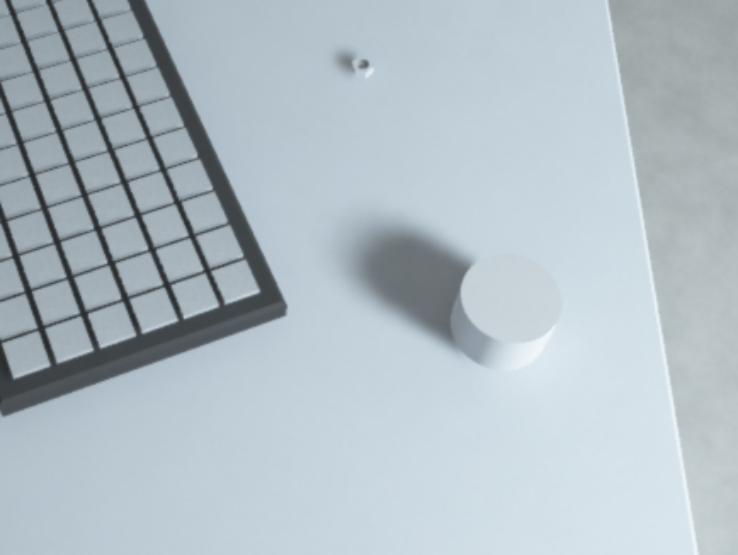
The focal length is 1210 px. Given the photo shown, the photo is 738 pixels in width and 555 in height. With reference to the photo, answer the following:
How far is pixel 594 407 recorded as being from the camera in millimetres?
536

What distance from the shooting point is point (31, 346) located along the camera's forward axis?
50.3cm

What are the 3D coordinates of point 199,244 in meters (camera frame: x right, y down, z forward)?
(-0.075, -0.015, 0.535)

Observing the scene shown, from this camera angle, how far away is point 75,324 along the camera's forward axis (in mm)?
510

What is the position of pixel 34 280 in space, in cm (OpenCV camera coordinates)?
(-14.5, 0.1, 51.8)

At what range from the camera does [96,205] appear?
0.539m

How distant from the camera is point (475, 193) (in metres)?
0.582

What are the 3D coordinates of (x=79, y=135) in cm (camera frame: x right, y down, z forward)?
(-13.5, -6.6, 55.5)

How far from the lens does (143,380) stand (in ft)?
1.705

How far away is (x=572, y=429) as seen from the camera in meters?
0.530

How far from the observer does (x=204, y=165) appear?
558 millimetres

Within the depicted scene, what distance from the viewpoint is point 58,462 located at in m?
0.499
